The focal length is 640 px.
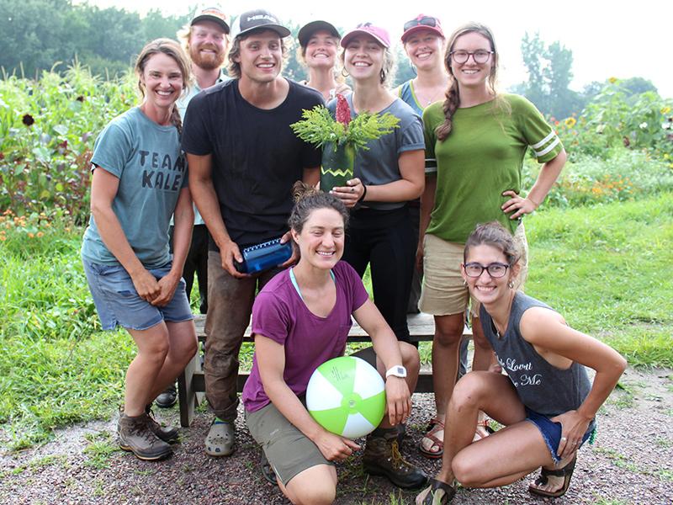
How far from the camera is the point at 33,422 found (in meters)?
3.80

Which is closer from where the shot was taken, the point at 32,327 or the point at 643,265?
the point at 32,327

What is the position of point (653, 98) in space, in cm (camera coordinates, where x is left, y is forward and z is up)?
(-603, 1222, 292)

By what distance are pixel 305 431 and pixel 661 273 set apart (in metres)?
5.04

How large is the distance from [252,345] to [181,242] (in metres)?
1.66

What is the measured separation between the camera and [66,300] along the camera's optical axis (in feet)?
17.4

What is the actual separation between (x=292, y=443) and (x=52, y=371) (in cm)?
233

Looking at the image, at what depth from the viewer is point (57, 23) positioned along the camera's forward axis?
34.1 metres

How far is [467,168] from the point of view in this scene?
3.25m

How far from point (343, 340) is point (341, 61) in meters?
1.49

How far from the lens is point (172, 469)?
11.0 ft

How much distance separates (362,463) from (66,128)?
580 centimetres

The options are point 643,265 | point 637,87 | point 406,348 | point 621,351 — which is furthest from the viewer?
point 637,87

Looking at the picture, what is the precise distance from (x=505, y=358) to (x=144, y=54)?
7.57 feet

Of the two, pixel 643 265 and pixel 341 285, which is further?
pixel 643 265

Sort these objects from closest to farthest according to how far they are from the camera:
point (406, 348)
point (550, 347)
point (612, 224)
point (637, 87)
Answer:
1. point (550, 347)
2. point (406, 348)
3. point (612, 224)
4. point (637, 87)

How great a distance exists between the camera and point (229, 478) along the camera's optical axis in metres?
3.25

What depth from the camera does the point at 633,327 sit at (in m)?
5.15

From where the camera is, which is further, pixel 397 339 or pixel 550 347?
pixel 397 339

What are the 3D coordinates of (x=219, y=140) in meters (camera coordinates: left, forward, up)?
(0.58, 3.20, 0.56)

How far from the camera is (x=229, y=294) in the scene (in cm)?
340

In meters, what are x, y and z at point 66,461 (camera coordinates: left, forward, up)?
(1.43, 3.41, -1.11)

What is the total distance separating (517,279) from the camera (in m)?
3.25
